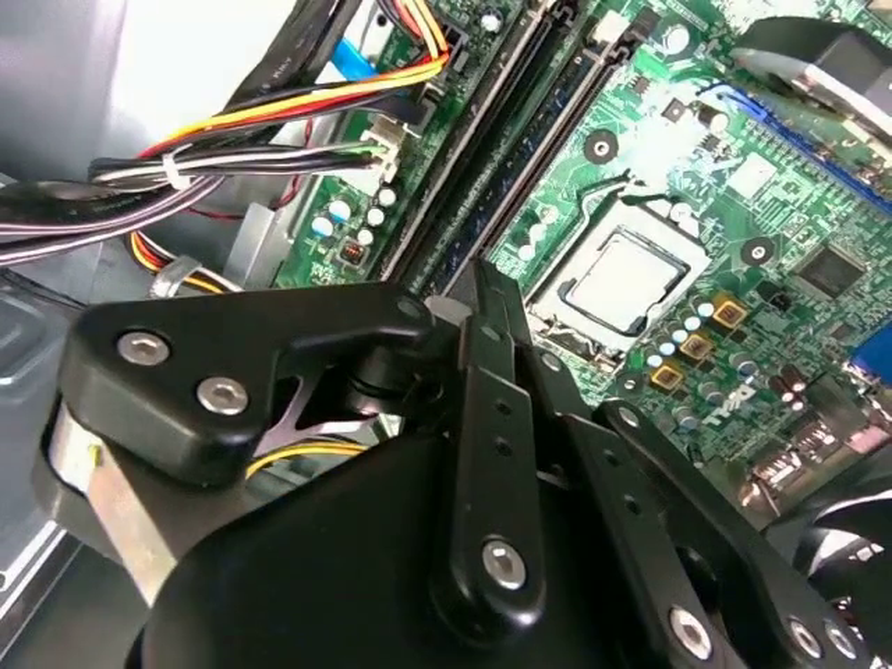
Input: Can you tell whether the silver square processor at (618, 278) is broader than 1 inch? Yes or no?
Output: yes
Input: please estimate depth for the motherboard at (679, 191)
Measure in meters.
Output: 0.199 meters
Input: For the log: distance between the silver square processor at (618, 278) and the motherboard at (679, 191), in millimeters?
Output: 38 millimeters
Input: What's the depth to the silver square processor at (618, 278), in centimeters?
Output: 21.3 centimeters
